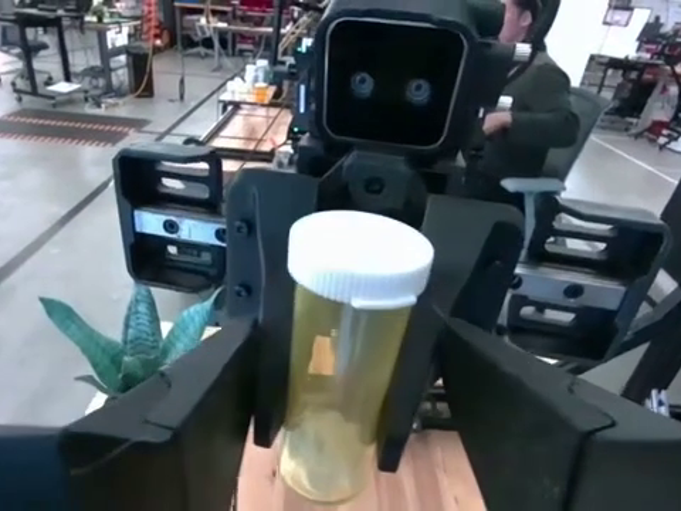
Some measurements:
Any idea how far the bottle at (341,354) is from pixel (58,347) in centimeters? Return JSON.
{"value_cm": 221.3}

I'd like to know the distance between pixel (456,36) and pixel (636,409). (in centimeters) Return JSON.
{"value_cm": 12.5}

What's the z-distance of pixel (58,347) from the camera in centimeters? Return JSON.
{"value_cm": 189.8}

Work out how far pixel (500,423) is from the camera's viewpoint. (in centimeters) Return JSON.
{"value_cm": 7.9}

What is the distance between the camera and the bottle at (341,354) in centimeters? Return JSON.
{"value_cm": 8.6}

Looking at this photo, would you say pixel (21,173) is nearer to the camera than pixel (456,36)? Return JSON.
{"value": false}

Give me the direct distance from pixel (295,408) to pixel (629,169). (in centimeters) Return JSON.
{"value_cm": 581.7}

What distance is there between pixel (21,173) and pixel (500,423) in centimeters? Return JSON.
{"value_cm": 422.9}

